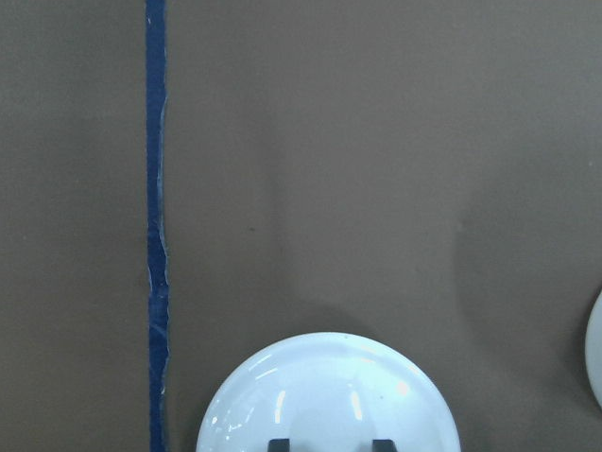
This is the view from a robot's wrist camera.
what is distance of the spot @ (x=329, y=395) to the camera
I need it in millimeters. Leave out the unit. 182
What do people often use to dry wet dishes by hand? A tea towel.
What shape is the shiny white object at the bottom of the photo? Round.
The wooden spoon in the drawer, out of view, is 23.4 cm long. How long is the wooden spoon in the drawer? The wooden spoon is 23.4 cm long.
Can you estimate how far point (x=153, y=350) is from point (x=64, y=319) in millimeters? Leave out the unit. 44
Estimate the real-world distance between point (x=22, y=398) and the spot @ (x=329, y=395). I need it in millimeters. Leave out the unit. 143
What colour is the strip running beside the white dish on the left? Blue.
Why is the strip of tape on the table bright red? It isn't red; it's blue.
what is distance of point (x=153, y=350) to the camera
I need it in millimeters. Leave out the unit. 203
